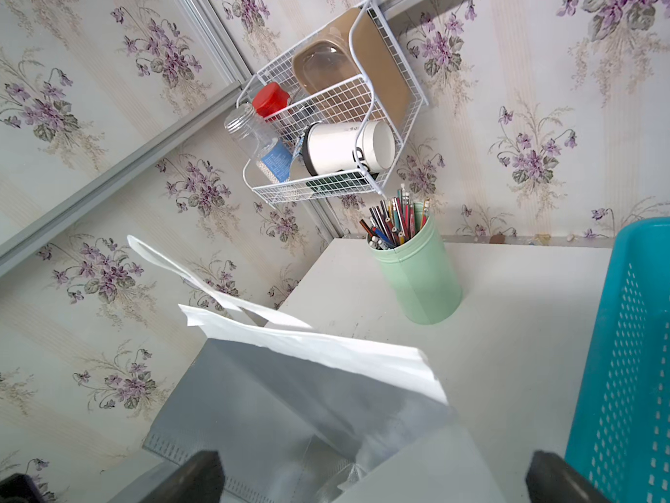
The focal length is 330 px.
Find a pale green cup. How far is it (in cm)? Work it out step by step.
Pixel: (416, 265)
Opposite edges: (393, 289), (449, 261)
Apparent size = sqrt((449 - 393)**2 + (289 - 261)**2) = 63 px
Physical size ~ 9.3 cm
Distance from the camera = focal length * physical size / apparent size = 330 * 9.3 / 63 = 48.7 cm
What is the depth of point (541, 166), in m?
0.507
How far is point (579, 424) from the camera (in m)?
0.257
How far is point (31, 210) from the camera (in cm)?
50.9
